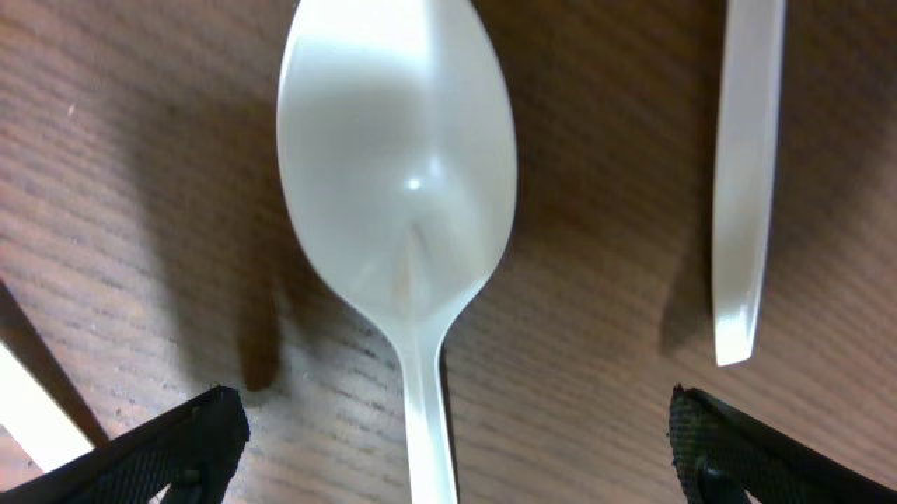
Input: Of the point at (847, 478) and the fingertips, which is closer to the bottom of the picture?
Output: The point at (847, 478).
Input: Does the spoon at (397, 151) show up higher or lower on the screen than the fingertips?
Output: Higher.
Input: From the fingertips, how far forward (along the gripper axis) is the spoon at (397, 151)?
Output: 0.007 m.
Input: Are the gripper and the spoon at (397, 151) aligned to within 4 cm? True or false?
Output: False.
